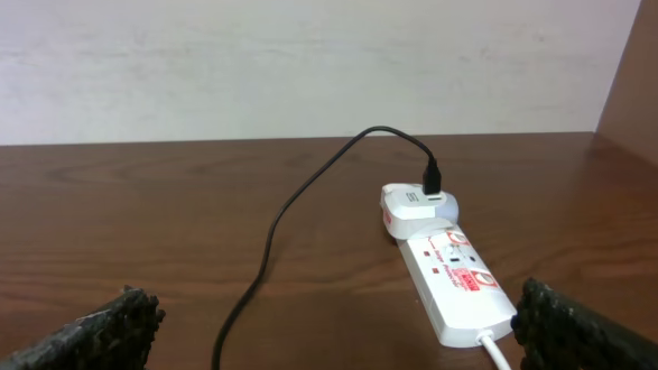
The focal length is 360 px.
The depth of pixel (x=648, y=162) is 55.3 cm.
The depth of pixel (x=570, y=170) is 52.5 cm.
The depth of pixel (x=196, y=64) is 55.1 cm.
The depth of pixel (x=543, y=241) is 38.8 cm.
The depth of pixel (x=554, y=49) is 59.8 cm.
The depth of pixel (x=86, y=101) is 56.0 cm.
